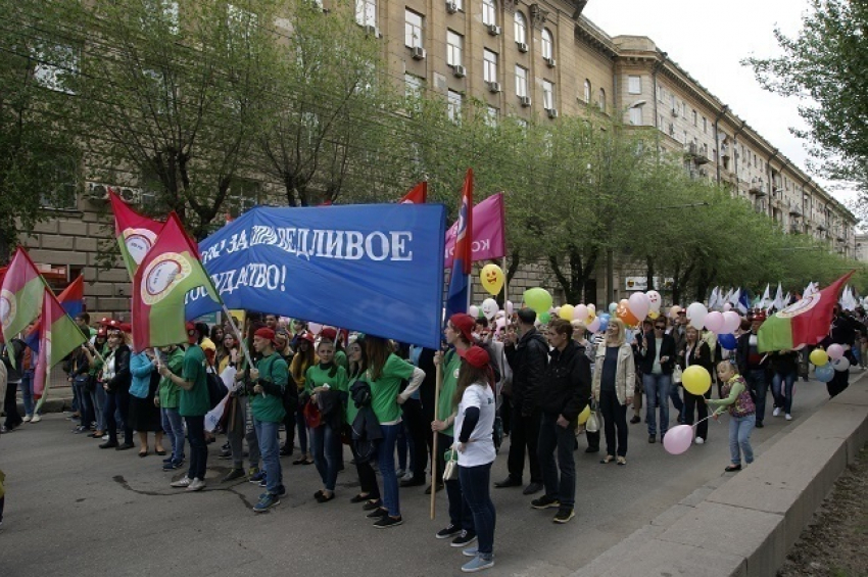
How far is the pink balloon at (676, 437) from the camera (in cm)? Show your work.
Edge pixels: (663, 439), (692, 439)
Physical size ≈ 27.1 cm
Apparent size = 692 − 663 = 29 px
Focal length ≈ 660 px
Distance = focal length × physical size ÷ apparent size = 660 × 27.1 ÷ 29 = 616.8 cm
